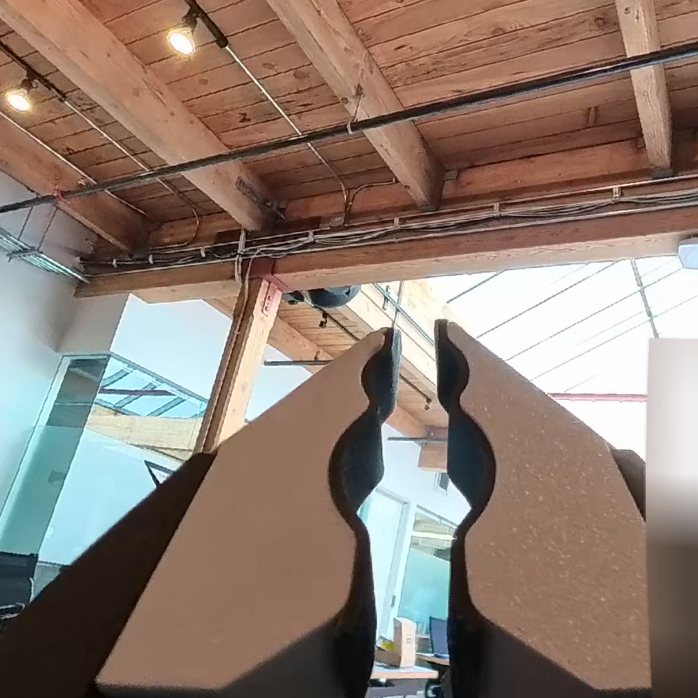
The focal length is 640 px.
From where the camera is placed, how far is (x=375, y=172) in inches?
153.09

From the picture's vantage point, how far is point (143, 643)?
7.0 centimetres

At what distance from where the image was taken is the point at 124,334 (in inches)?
194.37

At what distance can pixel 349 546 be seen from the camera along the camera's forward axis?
0.259ft

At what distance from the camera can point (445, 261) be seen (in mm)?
3520

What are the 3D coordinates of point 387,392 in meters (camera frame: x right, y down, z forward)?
(0.008, 0.009, 0.121)

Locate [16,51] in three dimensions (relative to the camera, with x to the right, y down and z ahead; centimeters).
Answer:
(-171.1, -155.1, 371.7)

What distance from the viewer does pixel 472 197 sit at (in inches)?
138.62

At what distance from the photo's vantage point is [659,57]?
6.930 feet

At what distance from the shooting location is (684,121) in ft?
9.539

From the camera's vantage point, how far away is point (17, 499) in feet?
15.707
